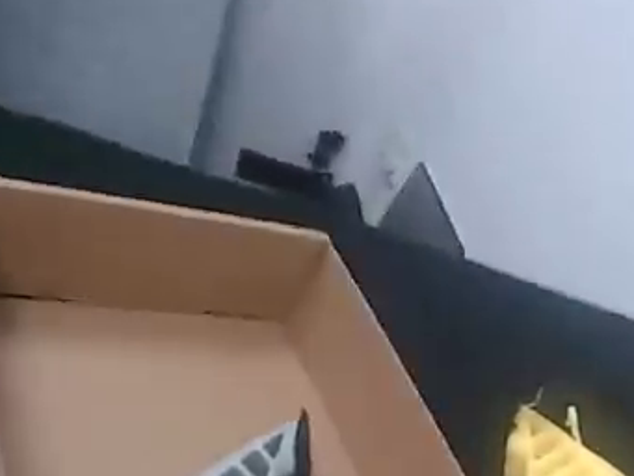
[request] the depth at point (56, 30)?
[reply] The depth is 0.569 meters.
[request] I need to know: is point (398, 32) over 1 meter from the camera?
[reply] yes
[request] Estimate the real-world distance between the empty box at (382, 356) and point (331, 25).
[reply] That's roughly 1.344 meters.
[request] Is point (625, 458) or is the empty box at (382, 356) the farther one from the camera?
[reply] Point (625, 458) is deeper.
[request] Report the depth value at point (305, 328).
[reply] That's 0.403 meters.
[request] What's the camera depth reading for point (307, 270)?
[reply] It's 0.404 meters away.
